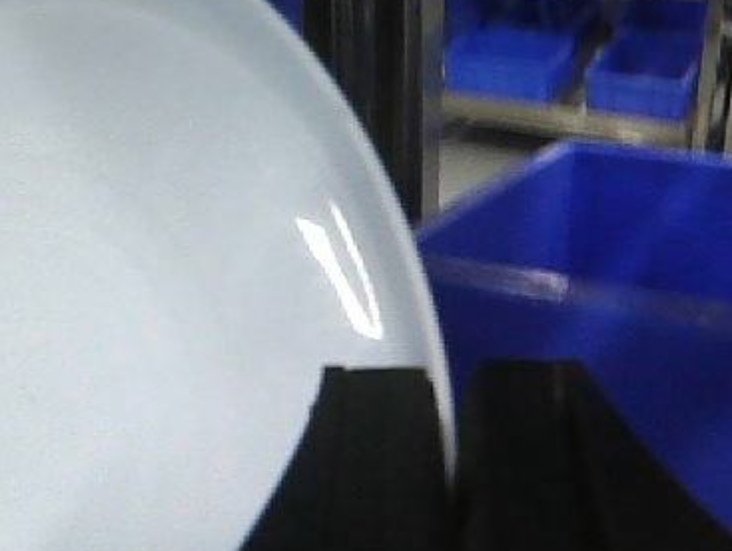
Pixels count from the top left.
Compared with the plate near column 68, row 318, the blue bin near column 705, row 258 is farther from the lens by 75.5cm.
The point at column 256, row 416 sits 15.9cm from the camera.
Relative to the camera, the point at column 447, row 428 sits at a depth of 10.6cm.
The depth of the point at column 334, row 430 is 10.0cm.
